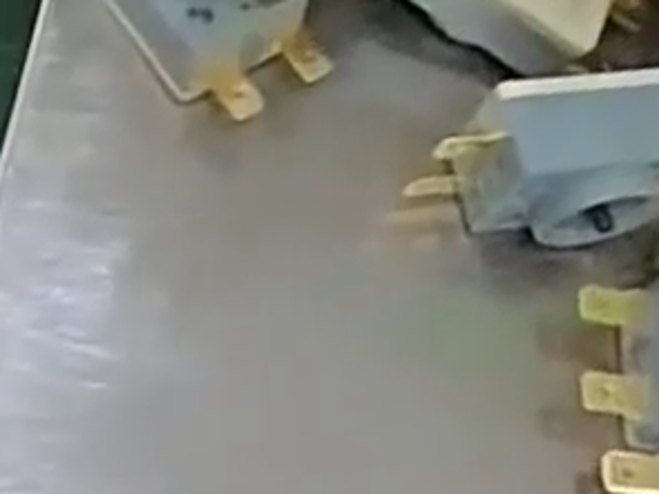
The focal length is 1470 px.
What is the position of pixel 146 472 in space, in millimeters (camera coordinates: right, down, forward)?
(-29, 36, 234)

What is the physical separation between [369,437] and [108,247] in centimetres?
5.4

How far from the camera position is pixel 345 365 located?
0.251 meters

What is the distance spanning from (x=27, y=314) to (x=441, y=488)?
0.075 metres

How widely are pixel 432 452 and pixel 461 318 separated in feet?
0.079

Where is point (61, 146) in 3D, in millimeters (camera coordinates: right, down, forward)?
(-46, -17, 251)

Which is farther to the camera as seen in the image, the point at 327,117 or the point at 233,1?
the point at 327,117

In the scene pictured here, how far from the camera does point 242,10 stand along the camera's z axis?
24.5 centimetres

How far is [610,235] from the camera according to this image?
261 millimetres

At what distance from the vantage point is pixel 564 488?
0.848 feet

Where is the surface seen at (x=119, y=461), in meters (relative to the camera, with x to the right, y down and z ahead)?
(-0.033, 0.034, 0.233)

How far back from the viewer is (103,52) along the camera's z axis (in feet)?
0.846

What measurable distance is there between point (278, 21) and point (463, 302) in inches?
2.33

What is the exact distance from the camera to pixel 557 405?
0.867 ft

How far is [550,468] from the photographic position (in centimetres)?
26.0

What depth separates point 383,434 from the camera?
0.251m

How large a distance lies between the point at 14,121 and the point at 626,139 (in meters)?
0.103

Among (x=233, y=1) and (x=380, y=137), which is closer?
(x=233, y=1)

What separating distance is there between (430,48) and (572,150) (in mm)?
43

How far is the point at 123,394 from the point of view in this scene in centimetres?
23.6

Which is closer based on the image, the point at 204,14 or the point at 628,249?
the point at 204,14
